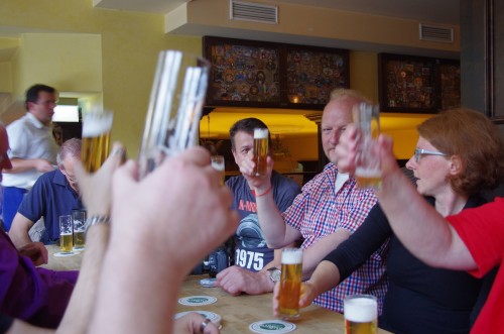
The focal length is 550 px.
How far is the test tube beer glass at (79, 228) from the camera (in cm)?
229.0
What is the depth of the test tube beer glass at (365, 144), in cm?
102.0
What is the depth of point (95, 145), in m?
0.965
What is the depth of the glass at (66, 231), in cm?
221.0
